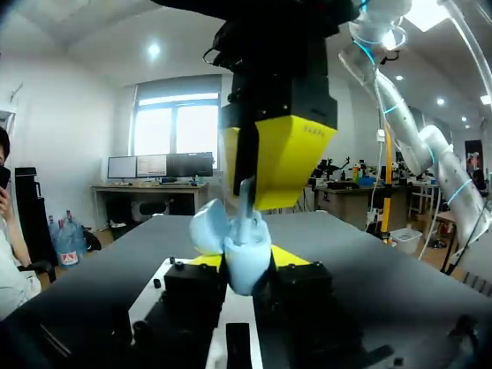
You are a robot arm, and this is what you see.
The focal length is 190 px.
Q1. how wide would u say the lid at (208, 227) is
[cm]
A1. 2.0 centimetres

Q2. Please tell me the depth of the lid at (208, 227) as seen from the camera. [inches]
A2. 3.5 inches

